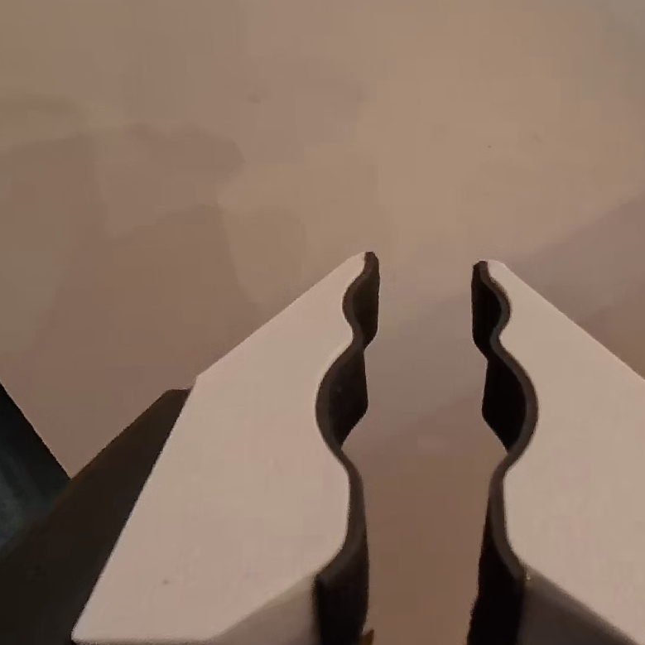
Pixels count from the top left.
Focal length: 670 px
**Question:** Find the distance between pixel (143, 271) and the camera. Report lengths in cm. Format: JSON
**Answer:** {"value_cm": 28.1}

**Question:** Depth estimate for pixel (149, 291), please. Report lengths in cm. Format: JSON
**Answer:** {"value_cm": 27.8}

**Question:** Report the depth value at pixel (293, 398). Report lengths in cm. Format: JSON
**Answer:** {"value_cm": 9.5}

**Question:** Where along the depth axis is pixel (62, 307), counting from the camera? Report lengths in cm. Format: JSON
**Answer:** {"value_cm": 27.6}

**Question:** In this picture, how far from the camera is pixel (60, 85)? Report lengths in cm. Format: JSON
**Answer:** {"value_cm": 31.2}

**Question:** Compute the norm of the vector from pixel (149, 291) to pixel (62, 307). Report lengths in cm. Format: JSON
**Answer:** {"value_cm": 3.2}

